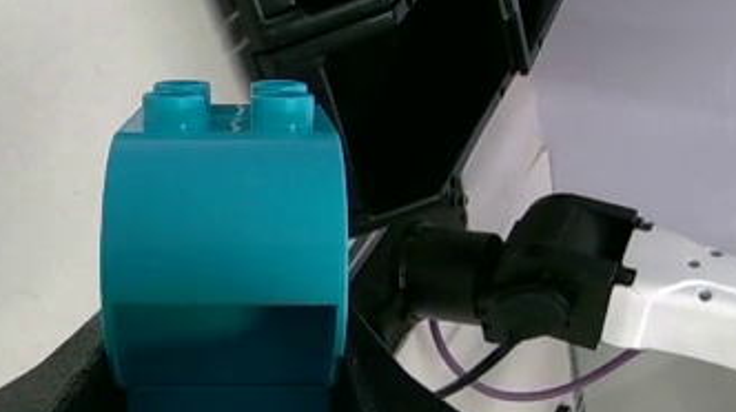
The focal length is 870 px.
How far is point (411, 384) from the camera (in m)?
0.106
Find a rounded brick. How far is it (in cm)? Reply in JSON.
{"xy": [227, 207], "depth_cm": 10.8}
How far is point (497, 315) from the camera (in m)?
0.521
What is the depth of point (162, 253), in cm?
10.7
